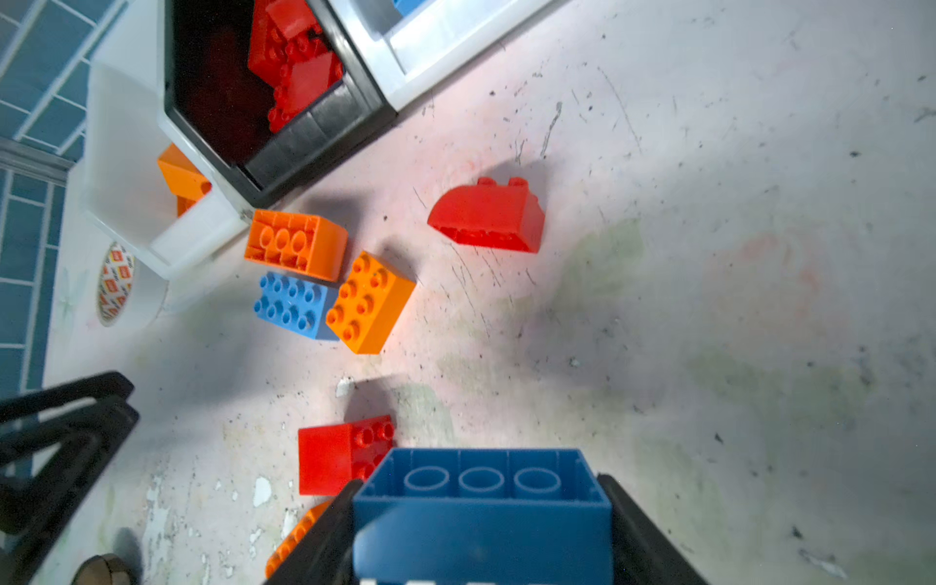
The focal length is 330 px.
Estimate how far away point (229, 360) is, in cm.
27.4
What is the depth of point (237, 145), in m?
0.221
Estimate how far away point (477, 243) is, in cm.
18.1
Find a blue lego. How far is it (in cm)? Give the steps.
Pixel: (502, 516)
Endpoints: (354, 515), (610, 517)
Apparent size = √((610 − 354)² + (517 − 515)²) = 256 px
Actual size ≈ 5.6 cm
Distance = focal length × actual size ÷ apparent size = 330 × 5.6 ÷ 256 = 7.2 cm
